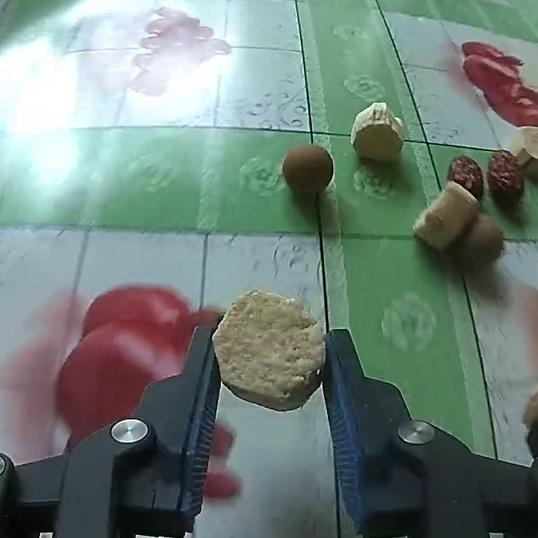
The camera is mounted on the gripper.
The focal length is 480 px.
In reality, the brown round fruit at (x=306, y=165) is 2 cm wide.
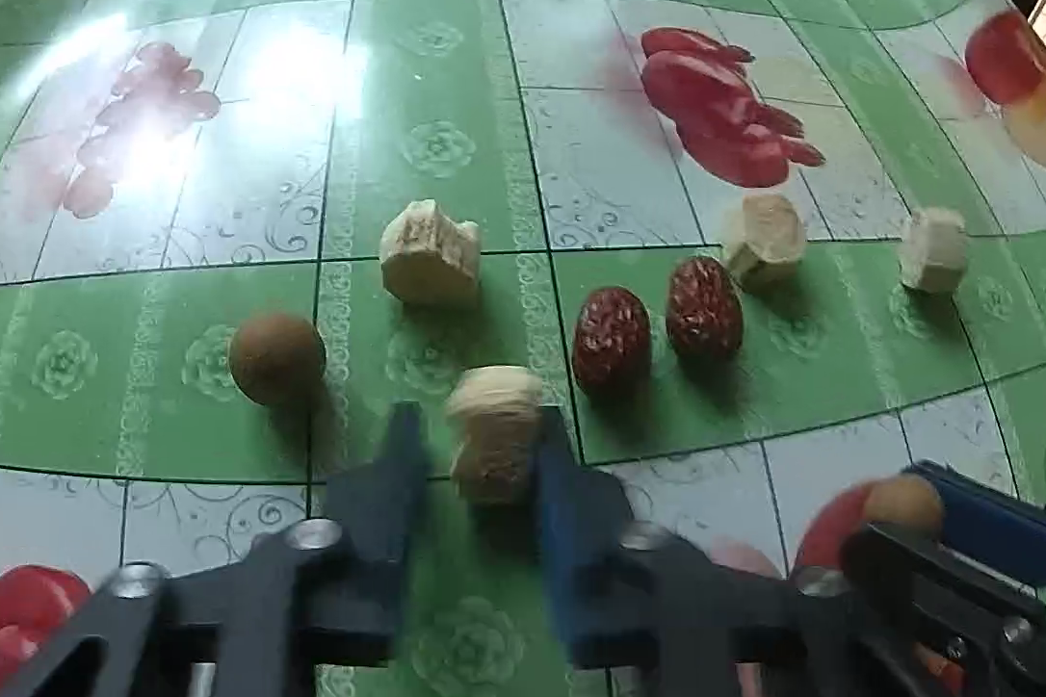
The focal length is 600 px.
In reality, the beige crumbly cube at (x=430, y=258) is 2 cm wide.
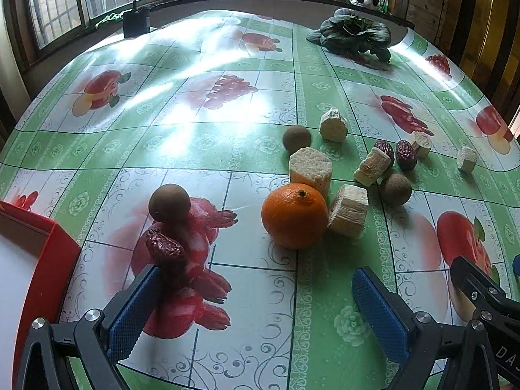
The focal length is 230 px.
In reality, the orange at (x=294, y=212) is 3 cm wide.
